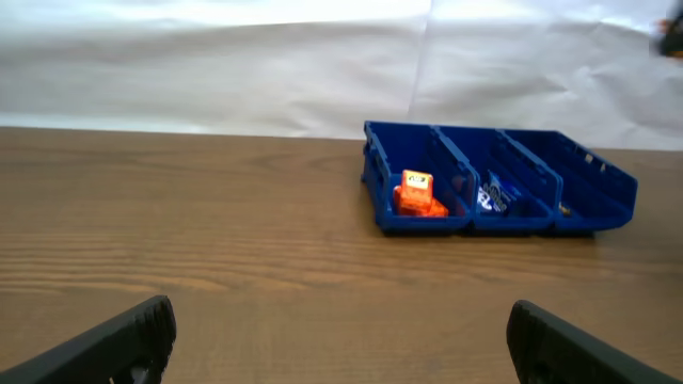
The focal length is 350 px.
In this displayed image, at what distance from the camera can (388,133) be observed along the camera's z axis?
484 mm

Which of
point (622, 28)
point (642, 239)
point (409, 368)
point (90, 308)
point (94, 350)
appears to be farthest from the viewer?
point (622, 28)

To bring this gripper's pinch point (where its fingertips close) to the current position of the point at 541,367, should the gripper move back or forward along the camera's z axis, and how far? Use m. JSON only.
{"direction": "back", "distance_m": 0.022}

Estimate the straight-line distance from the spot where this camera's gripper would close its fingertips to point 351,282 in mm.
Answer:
242

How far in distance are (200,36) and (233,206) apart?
278 mm

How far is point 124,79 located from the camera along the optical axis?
0.537 metres

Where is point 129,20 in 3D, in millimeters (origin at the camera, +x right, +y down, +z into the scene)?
(-296, -250, 497)

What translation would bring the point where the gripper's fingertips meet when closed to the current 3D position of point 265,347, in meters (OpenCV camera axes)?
(-0.054, 0.084, 0.171)

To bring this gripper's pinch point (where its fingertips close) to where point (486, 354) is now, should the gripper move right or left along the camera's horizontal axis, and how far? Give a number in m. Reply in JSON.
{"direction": "right", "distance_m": 0.123}

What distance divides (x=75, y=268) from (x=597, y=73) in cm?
80.2

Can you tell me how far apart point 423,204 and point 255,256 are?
191mm

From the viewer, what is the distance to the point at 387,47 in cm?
54.0

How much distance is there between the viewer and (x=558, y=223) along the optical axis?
391 mm

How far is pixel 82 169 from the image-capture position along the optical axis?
465 mm

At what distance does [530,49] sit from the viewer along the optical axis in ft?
1.848

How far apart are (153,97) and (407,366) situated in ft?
1.761

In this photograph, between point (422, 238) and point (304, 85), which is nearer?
point (422, 238)

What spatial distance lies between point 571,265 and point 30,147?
0.733 m

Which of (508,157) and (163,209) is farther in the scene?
(508,157)

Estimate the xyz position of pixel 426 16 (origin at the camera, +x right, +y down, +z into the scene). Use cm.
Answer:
(14.0, -26.7, 52.1)

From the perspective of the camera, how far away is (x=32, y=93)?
21.16 inches

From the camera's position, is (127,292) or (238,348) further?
(127,292)

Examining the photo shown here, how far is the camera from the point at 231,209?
16.32 inches

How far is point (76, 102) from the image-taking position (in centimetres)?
55.0

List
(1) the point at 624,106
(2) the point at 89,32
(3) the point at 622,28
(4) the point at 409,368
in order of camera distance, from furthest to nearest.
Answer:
(1) the point at 624,106 → (3) the point at 622,28 → (2) the point at 89,32 → (4) the point at 409,368

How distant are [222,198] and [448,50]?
0.417 meters

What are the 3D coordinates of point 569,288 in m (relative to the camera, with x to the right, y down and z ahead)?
(0.239, 0.097, 0.348)
